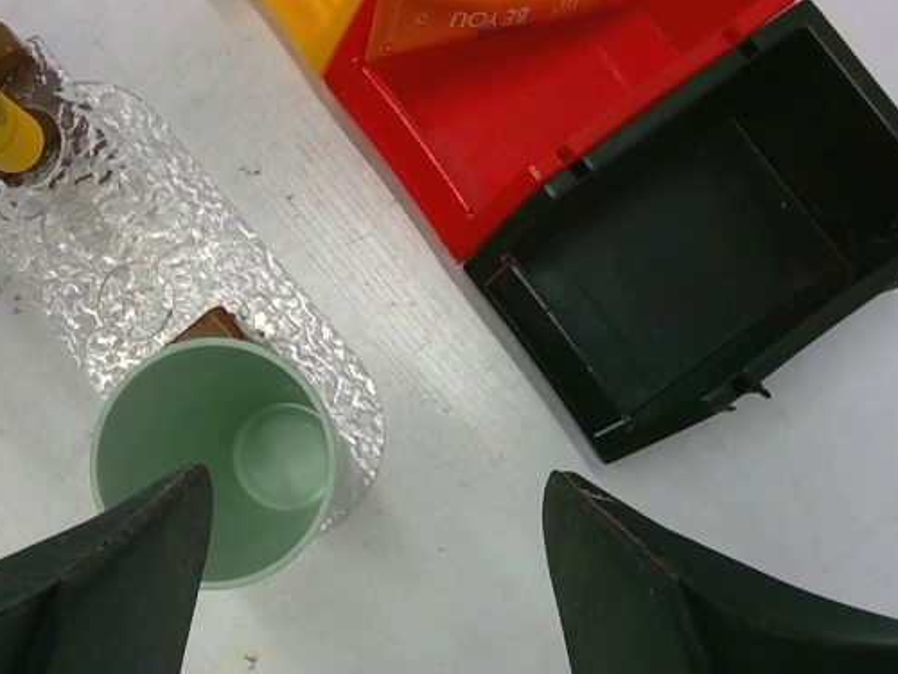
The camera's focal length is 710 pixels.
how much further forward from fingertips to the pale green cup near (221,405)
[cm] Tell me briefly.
Roughly 12.7 cm.
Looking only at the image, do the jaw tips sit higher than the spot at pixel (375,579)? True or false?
True.
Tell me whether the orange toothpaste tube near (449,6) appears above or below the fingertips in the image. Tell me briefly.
The orange toothpaste tube near (449,6) appears above the fingertips in the image.
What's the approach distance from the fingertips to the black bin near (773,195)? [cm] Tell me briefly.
Close to 23.6 cm.
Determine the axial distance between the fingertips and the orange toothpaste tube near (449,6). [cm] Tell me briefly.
Estimated 26.6 cm.
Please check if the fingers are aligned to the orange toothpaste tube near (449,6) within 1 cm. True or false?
False.
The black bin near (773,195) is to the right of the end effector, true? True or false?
True.
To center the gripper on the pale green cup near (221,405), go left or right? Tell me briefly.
Hmm, left.
